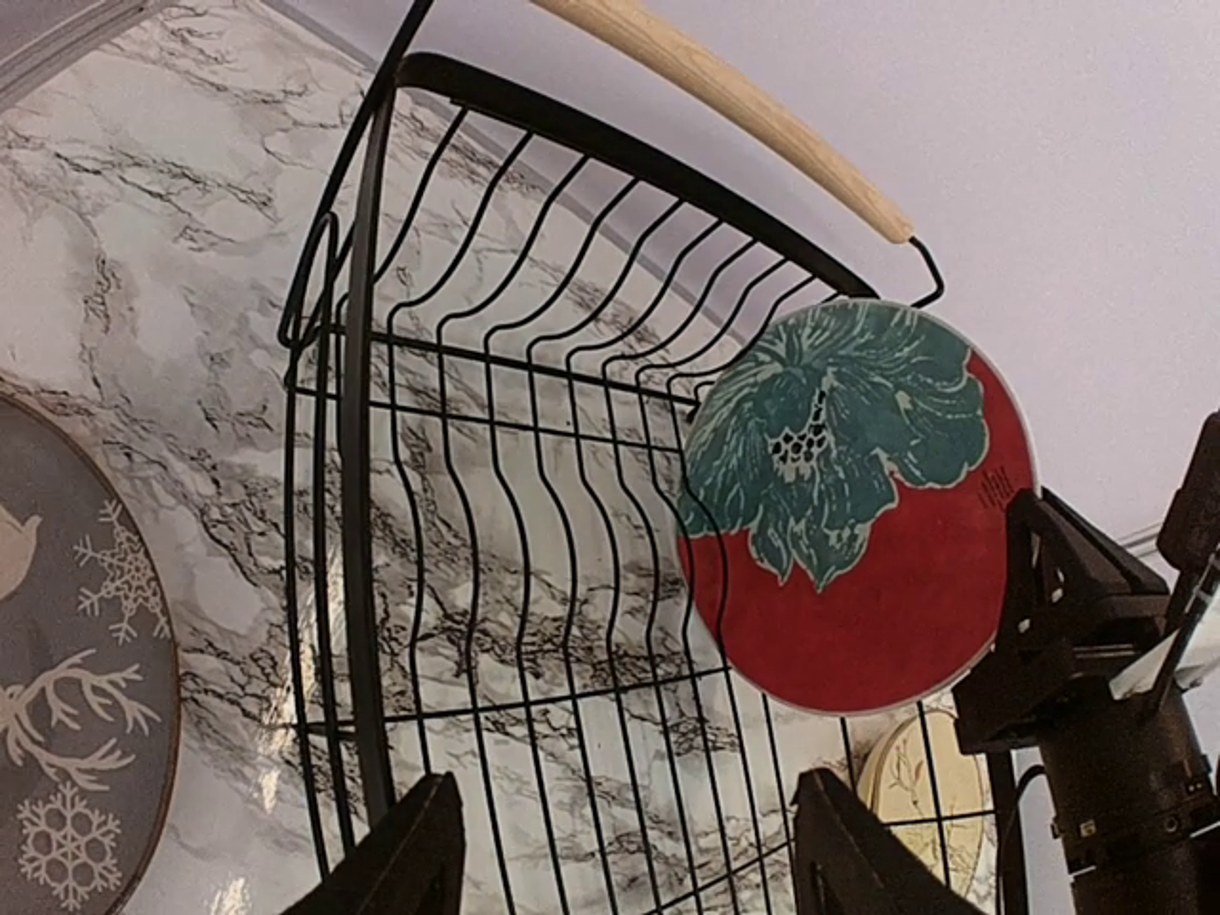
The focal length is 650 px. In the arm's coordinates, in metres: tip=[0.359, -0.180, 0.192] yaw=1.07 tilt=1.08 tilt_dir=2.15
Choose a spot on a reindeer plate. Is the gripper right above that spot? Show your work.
Reindeer plate: at (86, 647)
Going straight down, the gripper lands at: (322, 771)
Error right in the picture ≈ -0.099 m
Error up in the picture ≈ 0.028 m
Picture right, in the arm's axes = (cos(yaw), sin(yaw)) = (cos(1.07), sin(1.07)) = (0.480, 0.877)
Picture up, in the arm's axes = (-sin(yaw), cos(yaw)) = (-0.877, 0.480)
Move = error right × picture right + error up × picture up = -0.099 × (0.480, 0.877) + 0.028 × (-0.877, 0.480) = (-0.072, -0.073) m
Goal = tip + move = (0.359, -0.180) + (-0.072, -0.073) = (0.287, -0.253) m
Length of the move = √((-0.072)² + (-0.073)²) = 0.103 m
Lined up (within 0.02 m)? 0.103 ≥ 0.02, so no
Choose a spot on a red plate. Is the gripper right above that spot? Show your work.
Red plate: at (858, 448)
Going straight down, the gripper lands at: (322, 771)
Error right in the picture ≈ 0.207 m
Error up in the picture ≈ 0.162 m
Picture right, in the arm's axes = (cos(yaw), sin(yaw)) = (cos(1.07), sin(1.07)) = (0.480, 0.877)
Picture up, in the arm's axes = (-sin(yaw), cos(yaw)) = (-0.877, 0.480)
Move = error right × picture right + error up × picture up = 0.207 × (0.480, 0.877) + 0.162 × (-0.877, 0.480) = (-0.043, 0.259) m
Goal = tip + move = (0.359, -0.180) + (-0.043, 0.259) = (0.316, 0.079) m
Length of the move = √((-0.043)² + 0.259²) = 0.263 m
Lined up (within 0.02 m)? 0.263 ≥ 0.02, so no
